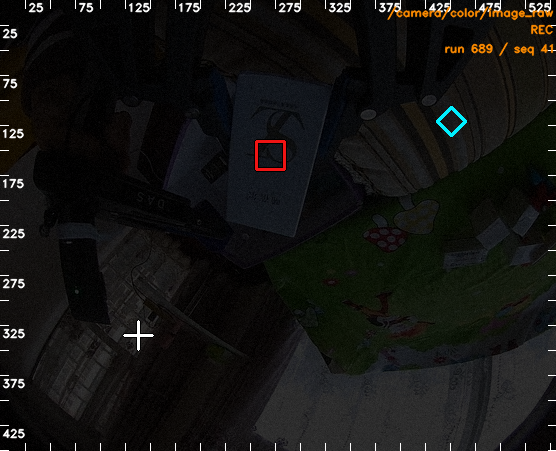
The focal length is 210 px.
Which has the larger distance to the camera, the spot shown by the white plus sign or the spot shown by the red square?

spot shown by the white plus sign

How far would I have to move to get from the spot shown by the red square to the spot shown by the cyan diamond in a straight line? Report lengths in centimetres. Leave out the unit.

12.9

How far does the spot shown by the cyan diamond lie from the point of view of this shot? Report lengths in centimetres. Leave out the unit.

10.4

